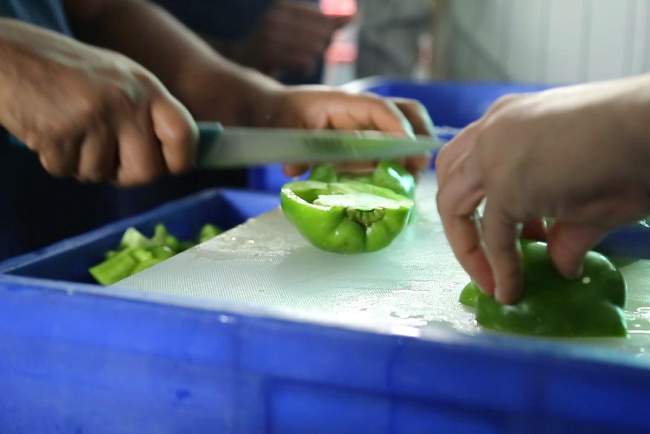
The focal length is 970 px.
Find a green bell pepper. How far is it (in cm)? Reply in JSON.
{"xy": [556, 299], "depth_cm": 52.7}
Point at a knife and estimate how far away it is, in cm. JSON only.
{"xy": [302, 146], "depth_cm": 68.9}
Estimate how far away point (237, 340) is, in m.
0.49
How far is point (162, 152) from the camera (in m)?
0.63
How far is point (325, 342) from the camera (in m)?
0.48
